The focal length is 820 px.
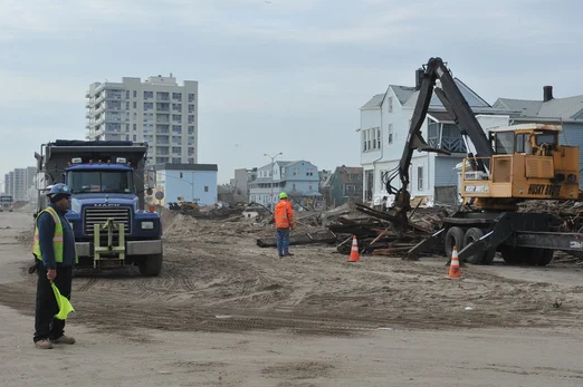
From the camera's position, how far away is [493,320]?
11.8m

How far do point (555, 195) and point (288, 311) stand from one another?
10.4 m

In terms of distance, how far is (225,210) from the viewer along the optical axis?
6343cm

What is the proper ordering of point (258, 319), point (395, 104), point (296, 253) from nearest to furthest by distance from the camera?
point (258, 319)
point (296, 253)
point (395, 104)

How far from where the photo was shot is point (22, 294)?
49.8 ft

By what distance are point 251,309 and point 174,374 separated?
551 cm

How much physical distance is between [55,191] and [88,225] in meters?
8.26

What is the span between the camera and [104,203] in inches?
701

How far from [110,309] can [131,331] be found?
2.53m

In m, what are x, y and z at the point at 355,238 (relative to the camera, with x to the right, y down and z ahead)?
(1.85, 1.29, 23.46)

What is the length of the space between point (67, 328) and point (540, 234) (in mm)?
13169

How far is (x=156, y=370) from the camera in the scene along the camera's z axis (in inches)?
316

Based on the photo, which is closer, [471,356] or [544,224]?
[471,356]

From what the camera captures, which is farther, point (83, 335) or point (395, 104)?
point (395, 104)

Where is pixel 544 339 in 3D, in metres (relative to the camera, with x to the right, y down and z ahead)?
(3.12, 1.81, 10.08)

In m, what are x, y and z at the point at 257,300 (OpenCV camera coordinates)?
(-0.61, 1.91, 14.50)

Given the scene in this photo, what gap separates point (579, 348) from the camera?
31.0ft

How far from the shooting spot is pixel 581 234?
18.7 meters

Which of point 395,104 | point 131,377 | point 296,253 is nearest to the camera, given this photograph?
point 131,377

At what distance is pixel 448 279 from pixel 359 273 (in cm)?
220

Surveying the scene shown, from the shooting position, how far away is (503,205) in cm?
2201

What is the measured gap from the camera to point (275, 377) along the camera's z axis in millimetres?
7781

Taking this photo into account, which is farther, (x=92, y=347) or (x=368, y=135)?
(x=368, y=135)
